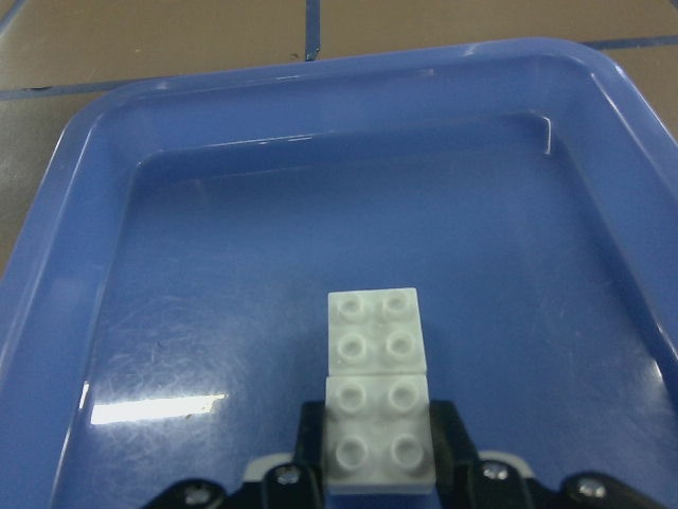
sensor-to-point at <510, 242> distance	21.0 cm
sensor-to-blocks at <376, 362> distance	15.9 cm
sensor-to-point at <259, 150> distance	25.9 cm
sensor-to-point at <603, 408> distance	16.5 cm
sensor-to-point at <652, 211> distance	18.8 cm
